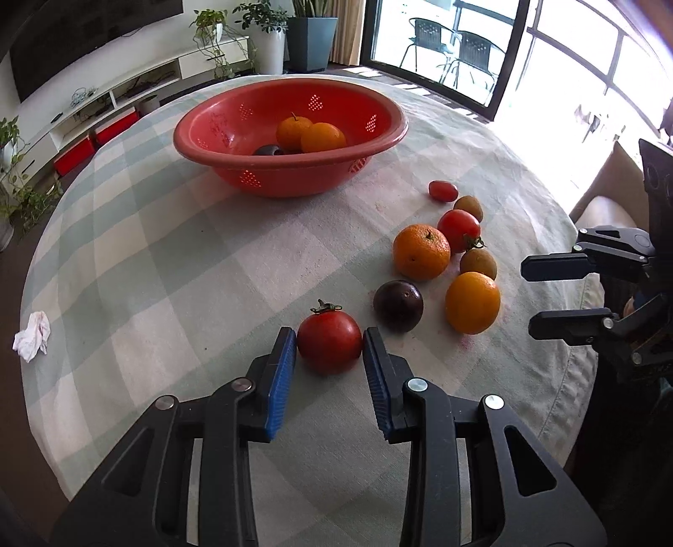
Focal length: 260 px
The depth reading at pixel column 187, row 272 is 157 millimeters.
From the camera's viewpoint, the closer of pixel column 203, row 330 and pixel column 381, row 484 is pixel column 381, row 484.
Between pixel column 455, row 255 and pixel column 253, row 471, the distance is 193 millimeters.
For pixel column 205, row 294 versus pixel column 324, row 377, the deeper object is pixel column 205, row 294.
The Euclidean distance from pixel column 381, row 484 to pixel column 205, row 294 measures 151 millimeters.
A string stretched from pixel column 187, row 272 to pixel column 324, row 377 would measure 111 millimeters.
